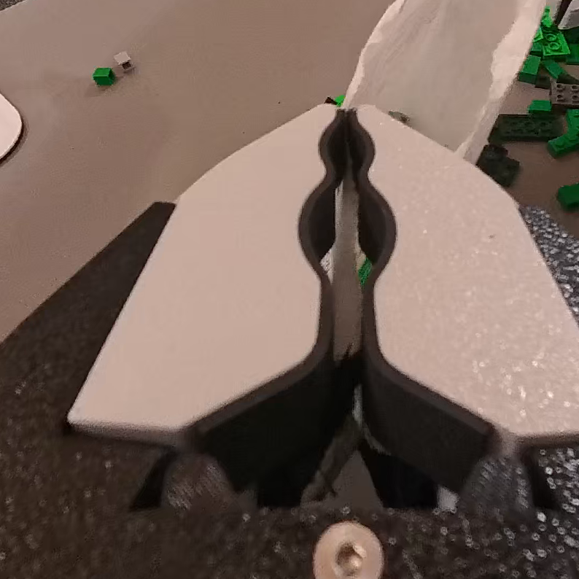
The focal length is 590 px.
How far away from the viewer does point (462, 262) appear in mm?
85

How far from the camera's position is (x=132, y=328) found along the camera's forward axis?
0.261 feet

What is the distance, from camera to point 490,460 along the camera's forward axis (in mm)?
66

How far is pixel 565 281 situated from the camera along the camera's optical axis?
0.265 feet

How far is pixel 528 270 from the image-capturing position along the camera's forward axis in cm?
8.2

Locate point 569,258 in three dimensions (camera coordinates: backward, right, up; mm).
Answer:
(-84, 41, 5)

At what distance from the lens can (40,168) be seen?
34.4 cm

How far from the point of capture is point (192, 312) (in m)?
0.08

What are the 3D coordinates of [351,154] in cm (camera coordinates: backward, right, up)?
(-11.9, 1.3, 2.9)

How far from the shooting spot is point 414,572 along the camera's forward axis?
55mm

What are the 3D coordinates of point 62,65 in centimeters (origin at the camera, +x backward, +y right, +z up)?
(-38.1, -15.1, 15.2)

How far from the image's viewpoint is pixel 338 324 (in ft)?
0.64

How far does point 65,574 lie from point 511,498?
0.132 ft
